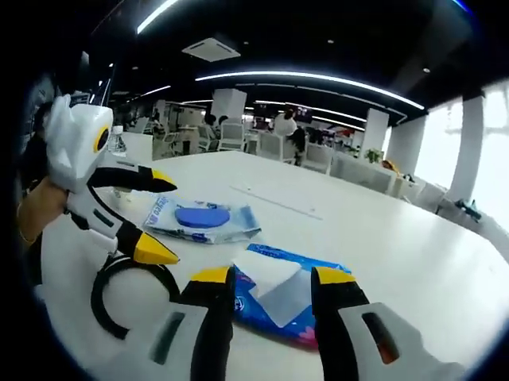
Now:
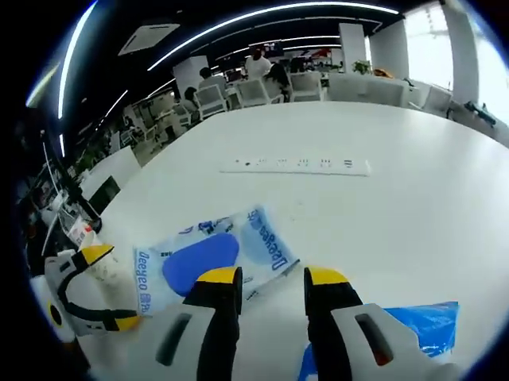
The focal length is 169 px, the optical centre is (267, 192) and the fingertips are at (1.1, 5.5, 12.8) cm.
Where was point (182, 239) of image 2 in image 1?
[194, 204]
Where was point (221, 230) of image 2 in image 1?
[221, 209]
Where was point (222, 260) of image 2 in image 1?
[217, 219]
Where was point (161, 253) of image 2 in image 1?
[176, 204]
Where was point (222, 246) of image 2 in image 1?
[219, 214]
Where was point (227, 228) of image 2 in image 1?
[226, 210]
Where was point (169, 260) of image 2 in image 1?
[180, 209]
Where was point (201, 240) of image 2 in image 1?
[206, 208]
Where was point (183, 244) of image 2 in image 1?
[193, 206]
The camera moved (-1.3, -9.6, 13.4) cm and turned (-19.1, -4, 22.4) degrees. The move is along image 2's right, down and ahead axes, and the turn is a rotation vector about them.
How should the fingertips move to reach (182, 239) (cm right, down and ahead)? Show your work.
Match in image 1: (194, 204)
Lens distortion: large, but it has little effect on this depth
Without the rotation = (194, 204) rotated by (19.1, 4, -22.4) degrees = (206, 173)
Parallax in y = 173 − 239 = -66 px
Pixels from centre = 173 − 192 = -19 px
Depth = (focal length × move down − pixels from centre × move ahead) / parallax = (169 × (-9.6) − (-19) × 13.4) / (-66) = (-1622.4 − (-254.6)) / (-66) = -1367.8 / (-66) = 20.7 cm
Right of the camera ≈ -11.8 cm
Down from the camera ≈ 6.5 cm
From the fingertips = (right, down, depth) − fingertips = (-11.8, 6.5, 20.7) − (1.1, 5.5, 12.8) = (-12.9, 1.0, 7.9) cm
Is that point where the fingertips would close? no
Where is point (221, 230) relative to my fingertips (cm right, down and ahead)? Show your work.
Match in image 1: (221, 209)
Lens distortion: small
Without the rotation = (221, 209) rotated by (19.1, 4, -22.4) degrees = (232, 168)
Parallax in y = 168 − 230 = -62 px
Pixels from centre = 168 − 192 = -24 px
Depth = (focal length × move down − pixels from centre × move ahead) / parallax = (169 × (-9.6) − (-24) × 13.4) / (-62) = (-1622.4 − (-321.6)) / (-62) = -1300.8 / (-62) = 21.0 cm
Right of the camera ≈ -5.9 cm
Down from the camera ≈ 4.9 cm
From the fingertips = (right, down, depth) − fingertips = (-5.9, 4.9, 21.0) − (1.1, 5.5, 12.8) = (-7.0, -0.6, 8.2) cm
Is that point where the fingertips would close? no
